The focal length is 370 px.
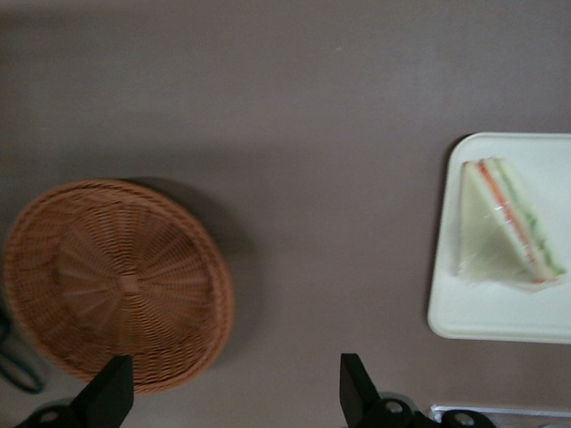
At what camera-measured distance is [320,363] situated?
1.692 ft

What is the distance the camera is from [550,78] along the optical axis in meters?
0.399

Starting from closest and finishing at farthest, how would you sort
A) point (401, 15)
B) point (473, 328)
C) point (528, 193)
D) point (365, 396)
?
point (365, 396)
point (401, 15)
point (528, 193)
point (473, 328)

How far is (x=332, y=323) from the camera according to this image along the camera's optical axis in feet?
1.633

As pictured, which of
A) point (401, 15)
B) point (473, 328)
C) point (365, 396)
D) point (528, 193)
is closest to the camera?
point (365, 396)

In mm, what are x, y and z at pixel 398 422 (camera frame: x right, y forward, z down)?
(30, 96, 56)

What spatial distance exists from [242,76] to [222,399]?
0.458m

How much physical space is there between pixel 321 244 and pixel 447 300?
0.182m

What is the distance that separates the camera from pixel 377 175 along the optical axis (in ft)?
1.448

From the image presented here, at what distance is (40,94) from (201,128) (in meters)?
0.204

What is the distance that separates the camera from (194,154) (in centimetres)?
45.1

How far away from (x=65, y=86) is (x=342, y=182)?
357 mm

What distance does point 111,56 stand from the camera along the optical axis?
43.0cm

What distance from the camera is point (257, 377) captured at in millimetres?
530

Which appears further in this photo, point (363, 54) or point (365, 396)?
point (363, 54)

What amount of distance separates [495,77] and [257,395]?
0.522m

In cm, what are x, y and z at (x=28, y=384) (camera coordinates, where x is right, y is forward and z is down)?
(-40.2, 56.8, 26.7)

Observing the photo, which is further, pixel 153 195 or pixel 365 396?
pixel 153 195

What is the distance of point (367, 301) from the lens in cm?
48.5

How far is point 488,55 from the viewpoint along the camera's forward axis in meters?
0.398

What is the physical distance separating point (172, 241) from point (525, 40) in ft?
1.537

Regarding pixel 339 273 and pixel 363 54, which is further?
pixel 339 273

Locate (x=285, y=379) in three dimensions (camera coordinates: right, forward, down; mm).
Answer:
(1, 527, 242)
